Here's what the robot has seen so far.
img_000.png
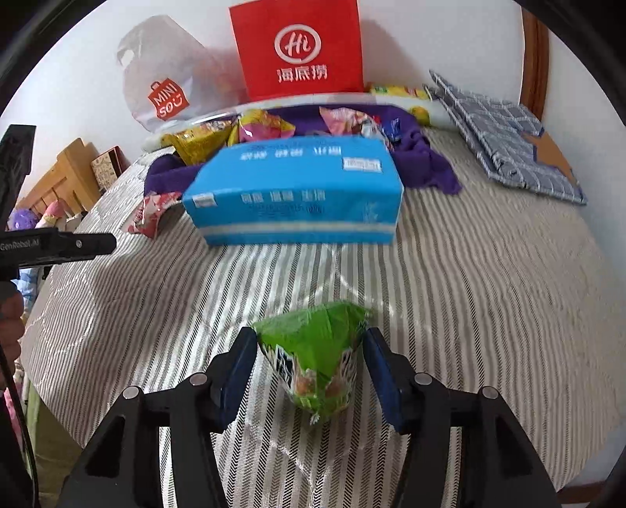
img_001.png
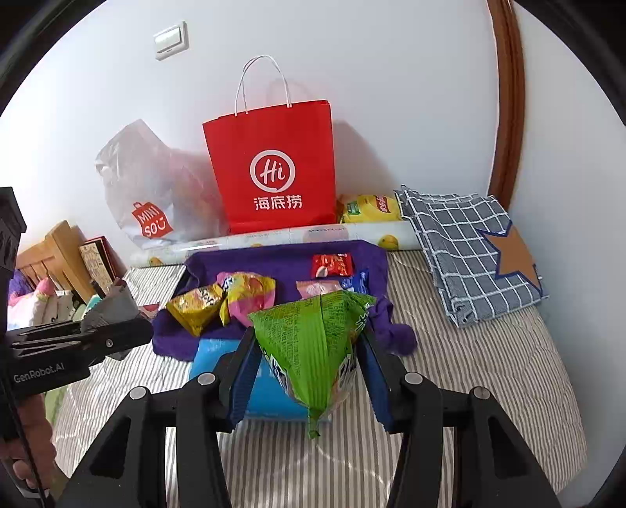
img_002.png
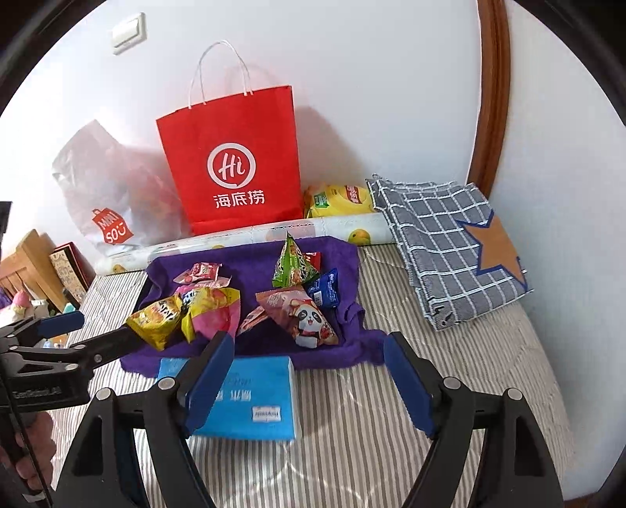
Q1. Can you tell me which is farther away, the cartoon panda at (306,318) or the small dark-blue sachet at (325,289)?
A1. The small dark-blue sachet

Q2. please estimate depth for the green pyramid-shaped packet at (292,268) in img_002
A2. 30.8 centimetres

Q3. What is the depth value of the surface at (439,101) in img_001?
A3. 38.2 centimetres

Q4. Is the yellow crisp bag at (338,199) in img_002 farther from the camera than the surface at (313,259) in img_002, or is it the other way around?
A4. The yellow crisp bag at (338,199) in img_002

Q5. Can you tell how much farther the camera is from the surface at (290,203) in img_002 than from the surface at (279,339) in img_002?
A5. 10.8 centimetres

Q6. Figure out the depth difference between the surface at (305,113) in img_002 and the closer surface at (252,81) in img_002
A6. 6.1 centimetres

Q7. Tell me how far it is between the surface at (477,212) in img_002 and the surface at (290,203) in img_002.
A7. 38.0 centimetres

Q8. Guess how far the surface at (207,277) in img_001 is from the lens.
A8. 43.1 centimetres

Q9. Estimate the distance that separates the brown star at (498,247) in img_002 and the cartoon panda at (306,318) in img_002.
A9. 38.9 centimetres

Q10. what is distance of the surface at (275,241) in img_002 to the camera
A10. 39.5 centimetres

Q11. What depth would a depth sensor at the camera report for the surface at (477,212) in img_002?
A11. 39.5 centimetres

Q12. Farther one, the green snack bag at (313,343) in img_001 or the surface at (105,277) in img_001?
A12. The surface at (105,277) in img_001

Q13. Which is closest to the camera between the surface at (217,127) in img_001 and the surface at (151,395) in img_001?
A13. The surface at (151,395) in img_001

